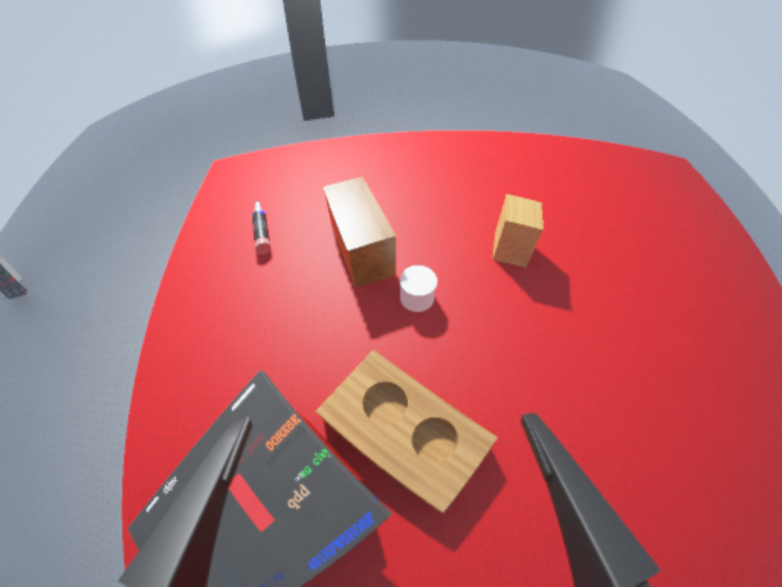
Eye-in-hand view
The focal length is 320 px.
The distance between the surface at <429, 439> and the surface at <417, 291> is 11.6 centimetres.
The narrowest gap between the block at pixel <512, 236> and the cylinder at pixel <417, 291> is 7.5 centimetres.
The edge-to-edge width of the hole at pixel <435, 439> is 3.1 centimetres.
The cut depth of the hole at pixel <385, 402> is 1.1 centimetres.
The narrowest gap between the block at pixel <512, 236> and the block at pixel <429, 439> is 15.4 centimetres.
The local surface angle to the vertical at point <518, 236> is 0 deg.
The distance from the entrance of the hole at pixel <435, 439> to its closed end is 1.1 centimetres.
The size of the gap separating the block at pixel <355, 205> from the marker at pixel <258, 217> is 6.8 centimetres.
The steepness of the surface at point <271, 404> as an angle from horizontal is 15 deg.
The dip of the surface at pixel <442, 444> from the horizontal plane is 0 deg.
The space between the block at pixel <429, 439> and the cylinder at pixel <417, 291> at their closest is 5.6 centimetres.
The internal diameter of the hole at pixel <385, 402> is 3.1 centimetres.
